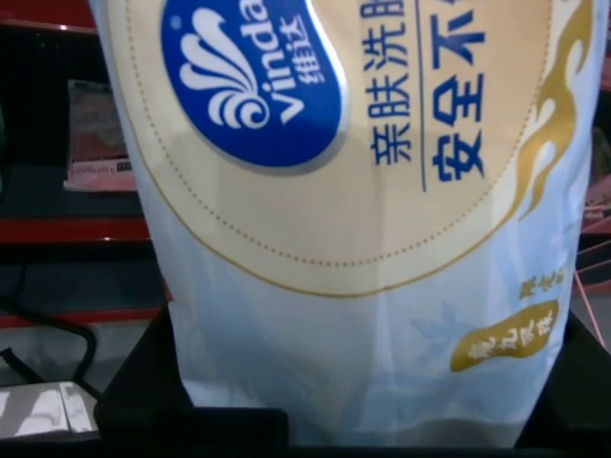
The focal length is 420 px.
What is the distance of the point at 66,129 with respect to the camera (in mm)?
710

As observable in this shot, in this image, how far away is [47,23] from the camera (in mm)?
305

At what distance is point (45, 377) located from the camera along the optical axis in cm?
98.6

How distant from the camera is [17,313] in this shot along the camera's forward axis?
93.6 centimetres

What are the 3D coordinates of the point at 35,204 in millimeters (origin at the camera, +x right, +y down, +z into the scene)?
(-413, -38, 646)

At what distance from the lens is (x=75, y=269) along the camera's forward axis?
1.002 m

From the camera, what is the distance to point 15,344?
0.982 meters

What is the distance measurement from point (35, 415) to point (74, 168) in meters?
0.526

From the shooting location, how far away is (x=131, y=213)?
671 millimetres

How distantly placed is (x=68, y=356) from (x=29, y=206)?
0.515 meters

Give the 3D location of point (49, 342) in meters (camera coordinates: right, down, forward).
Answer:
(-0.606, 0.269, 0.999)

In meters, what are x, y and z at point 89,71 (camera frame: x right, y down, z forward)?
(-0.379, -0.276, 0.739)

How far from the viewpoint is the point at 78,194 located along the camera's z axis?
668 mm

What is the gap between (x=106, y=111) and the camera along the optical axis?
2.296 ft
